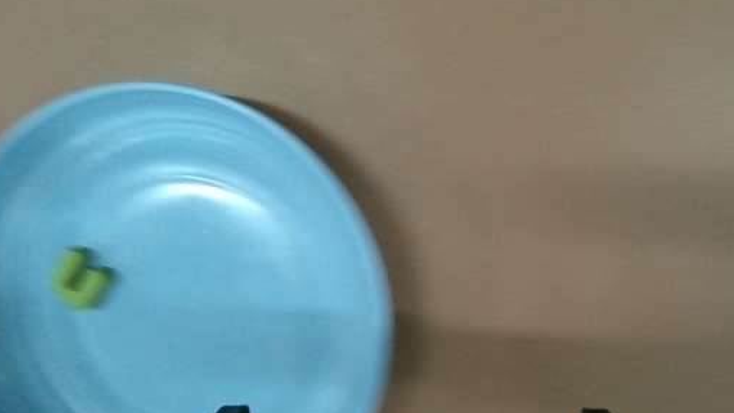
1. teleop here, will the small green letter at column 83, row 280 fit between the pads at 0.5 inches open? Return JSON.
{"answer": false}
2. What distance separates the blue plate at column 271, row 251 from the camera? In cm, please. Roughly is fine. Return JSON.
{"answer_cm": 25}
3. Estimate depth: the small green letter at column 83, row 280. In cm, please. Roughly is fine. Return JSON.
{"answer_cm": 26}
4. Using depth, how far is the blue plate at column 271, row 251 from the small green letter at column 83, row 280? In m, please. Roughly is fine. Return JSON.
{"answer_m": 0.09}
